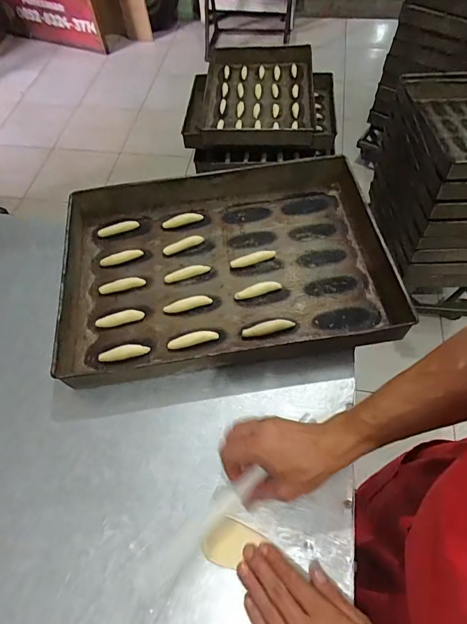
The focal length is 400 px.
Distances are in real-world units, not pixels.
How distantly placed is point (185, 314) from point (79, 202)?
290 mm

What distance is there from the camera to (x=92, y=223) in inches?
29.39

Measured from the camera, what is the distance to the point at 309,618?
0.409 m

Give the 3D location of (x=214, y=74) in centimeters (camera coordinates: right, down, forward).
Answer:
(-6.6, -83.3, 140.7)

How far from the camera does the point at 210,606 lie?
45.7 cm

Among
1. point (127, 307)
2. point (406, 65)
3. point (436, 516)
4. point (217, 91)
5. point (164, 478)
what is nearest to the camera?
point (436, 516)

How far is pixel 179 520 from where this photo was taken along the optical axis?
1.629 ft

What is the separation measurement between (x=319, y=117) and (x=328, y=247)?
851 mm

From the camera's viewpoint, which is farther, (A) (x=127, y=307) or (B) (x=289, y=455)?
(A) (x=127, y=307)

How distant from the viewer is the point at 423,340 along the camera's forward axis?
1.525 meters

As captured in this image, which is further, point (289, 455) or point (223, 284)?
point (223, 284)

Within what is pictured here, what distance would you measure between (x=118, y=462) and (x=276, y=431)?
227 millimetres

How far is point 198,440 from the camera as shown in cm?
54.5

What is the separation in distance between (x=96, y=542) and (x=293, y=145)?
1.150 m

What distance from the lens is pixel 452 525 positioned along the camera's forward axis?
12.46 inches

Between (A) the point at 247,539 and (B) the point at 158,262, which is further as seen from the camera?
(B) the point at 158,262

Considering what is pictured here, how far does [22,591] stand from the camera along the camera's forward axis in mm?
467

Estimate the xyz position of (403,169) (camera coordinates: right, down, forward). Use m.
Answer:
(0.554, -0.461, 1.300)

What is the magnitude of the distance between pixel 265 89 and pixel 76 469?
4.294 ft

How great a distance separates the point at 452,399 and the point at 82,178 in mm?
2144

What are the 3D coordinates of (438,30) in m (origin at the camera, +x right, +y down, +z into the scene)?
(0.775, -1.060, 1.511)

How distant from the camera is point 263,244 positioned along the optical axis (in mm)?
710

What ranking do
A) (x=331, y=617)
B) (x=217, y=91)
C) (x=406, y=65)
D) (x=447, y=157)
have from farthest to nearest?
(x=406, y=65) → (x=217, y=91) → (x=447, y=157) → (x=331, y=617)
